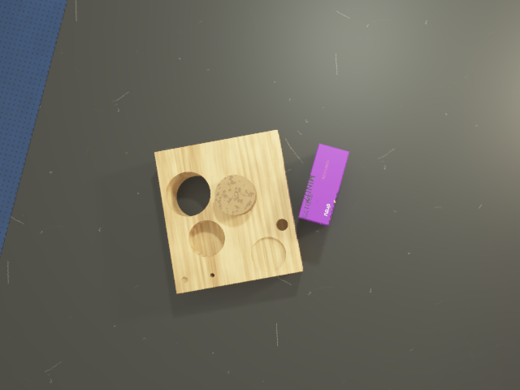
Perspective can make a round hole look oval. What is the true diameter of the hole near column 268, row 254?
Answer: Around 4.0 cm.
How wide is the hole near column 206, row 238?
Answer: Around 4.2 cm.
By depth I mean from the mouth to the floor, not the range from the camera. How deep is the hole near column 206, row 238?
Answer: Around 2.0 cm.
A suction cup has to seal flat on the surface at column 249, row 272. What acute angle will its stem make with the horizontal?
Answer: Around 90°.
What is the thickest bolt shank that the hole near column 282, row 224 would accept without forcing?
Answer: Around 1.4 cm.
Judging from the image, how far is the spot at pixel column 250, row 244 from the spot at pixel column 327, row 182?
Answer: Around 11.3 cm.
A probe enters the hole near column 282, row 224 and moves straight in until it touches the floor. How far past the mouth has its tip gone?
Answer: Around 2.1 cm.
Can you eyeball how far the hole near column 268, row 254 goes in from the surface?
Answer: Around 0.4 cm.
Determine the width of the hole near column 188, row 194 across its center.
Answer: Around 5.2 cm.
